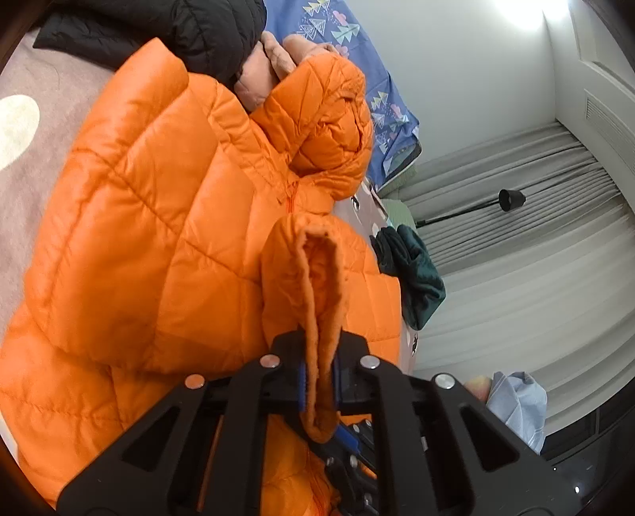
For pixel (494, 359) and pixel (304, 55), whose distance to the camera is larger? pixel (494, 359)
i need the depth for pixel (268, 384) 7.3 cm
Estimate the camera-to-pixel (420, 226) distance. 150.9 cm
